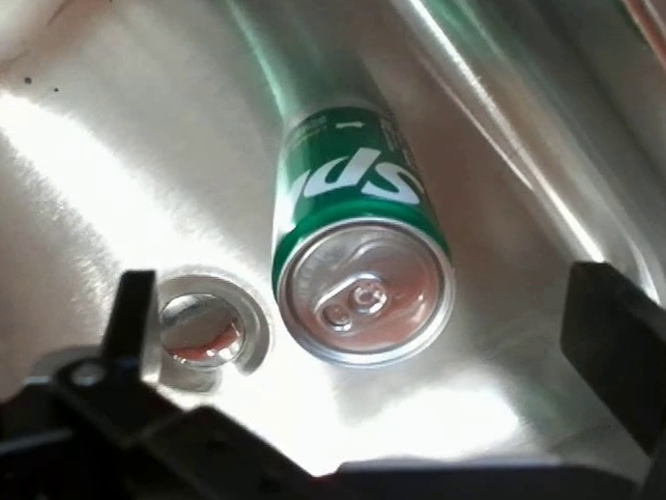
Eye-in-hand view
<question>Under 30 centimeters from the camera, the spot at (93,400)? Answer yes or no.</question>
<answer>yes</answer>
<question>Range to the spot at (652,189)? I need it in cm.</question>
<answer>30.2 centimeters, roughly.</answer>
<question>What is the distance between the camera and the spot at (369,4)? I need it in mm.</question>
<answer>264 millimeters from the camera.</answer>
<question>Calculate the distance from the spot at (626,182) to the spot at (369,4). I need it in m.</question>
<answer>roughly 0.120 meters</answer>
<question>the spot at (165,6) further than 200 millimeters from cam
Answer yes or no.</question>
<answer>yes</answer>
